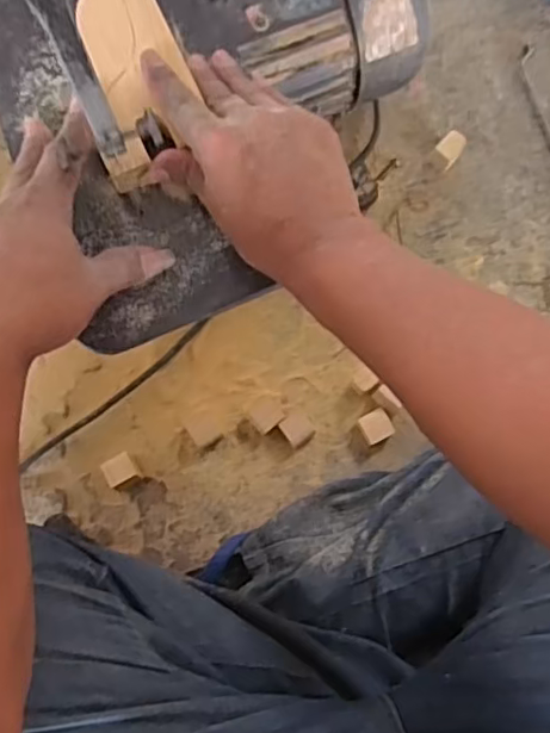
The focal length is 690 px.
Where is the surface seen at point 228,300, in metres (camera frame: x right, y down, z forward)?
(-0.030, -0.042, 0.473)

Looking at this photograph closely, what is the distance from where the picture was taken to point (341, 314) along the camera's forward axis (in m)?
0.397

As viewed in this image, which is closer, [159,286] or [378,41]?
[159,286]

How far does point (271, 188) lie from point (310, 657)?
0.323 m

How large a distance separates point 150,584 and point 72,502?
0.712 ft

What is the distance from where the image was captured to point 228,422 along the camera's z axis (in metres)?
0.631

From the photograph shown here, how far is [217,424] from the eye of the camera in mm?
630

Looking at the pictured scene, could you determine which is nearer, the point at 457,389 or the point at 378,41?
the point at 457,389

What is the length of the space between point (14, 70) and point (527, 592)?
482 millimetres

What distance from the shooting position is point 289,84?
0.555 m

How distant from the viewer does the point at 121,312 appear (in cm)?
46.7

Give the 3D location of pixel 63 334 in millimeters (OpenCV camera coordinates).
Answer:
(-112, -15, 382)

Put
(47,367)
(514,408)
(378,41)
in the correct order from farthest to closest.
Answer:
1. (47,367)
2. (378,41)
3. (514,408)

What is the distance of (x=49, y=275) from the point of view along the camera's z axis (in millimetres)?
374

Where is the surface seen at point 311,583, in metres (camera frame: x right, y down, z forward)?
(0.029, 0.171, 0.524)

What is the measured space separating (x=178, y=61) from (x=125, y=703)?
0.386 meters

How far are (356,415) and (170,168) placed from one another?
282 mm

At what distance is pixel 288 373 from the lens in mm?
646

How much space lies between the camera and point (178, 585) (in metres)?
0.441

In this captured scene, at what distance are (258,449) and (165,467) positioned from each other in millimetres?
86

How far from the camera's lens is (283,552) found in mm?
564

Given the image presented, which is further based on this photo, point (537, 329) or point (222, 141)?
point (222, 141)

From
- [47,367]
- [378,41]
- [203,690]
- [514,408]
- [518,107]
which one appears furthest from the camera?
[518,107]
